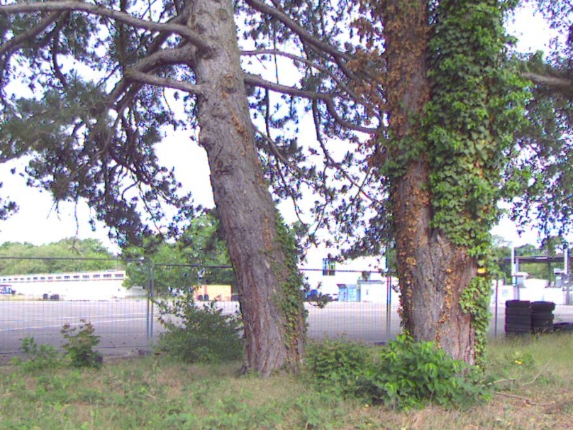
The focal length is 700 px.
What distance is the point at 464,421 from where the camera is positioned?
663cm

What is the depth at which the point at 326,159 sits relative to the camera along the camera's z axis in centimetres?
1393

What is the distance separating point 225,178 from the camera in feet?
30.3

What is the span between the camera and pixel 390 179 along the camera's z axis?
825 centimetres

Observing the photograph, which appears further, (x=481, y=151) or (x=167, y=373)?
(x=167, y=373)

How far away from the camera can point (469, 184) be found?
25.1 ft

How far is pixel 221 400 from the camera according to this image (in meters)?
6.91

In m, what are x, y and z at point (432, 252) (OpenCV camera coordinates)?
(1.53, 0.40, 7.80)

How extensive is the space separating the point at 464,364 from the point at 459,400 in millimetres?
605

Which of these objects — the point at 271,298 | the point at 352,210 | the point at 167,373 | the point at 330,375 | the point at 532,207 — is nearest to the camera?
the point at 330,375

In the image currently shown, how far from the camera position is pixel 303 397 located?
6702mm

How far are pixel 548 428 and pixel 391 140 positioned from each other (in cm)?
333

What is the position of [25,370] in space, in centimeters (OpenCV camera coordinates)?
(-342, 194, 867)

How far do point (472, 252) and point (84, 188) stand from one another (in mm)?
11414

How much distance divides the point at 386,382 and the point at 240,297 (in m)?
2.60

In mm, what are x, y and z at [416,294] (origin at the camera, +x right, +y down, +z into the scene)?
(1389, 841, 7829)

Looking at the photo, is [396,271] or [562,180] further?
[562,180]

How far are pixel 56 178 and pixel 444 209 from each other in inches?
379

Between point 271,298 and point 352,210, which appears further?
point 352,210

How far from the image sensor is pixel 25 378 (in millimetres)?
8359

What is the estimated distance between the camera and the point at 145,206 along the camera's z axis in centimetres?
1604

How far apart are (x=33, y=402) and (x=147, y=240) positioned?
425 inches

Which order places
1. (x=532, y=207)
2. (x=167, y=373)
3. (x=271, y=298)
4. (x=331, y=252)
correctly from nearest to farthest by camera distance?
(x=271, y=298), (x=167, y=373), (x=331, y=252), (x=532, y=207)
